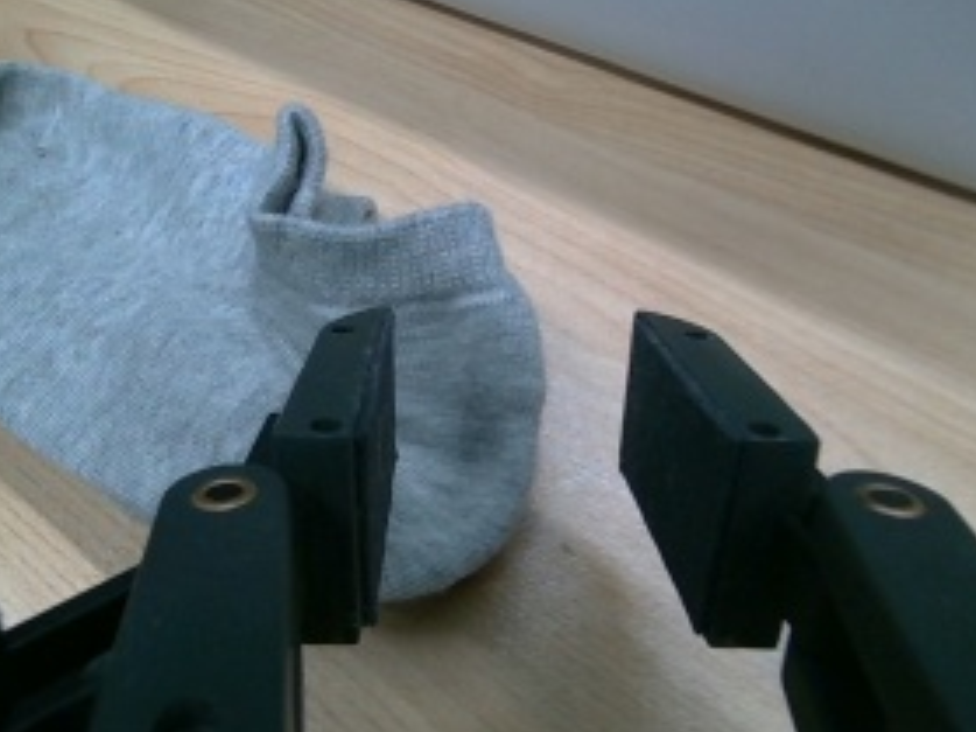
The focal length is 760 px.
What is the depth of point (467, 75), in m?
0.193
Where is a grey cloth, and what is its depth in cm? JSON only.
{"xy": [113, 267], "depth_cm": 15.2}
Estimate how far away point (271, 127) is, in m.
0.187
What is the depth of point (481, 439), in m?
0.103
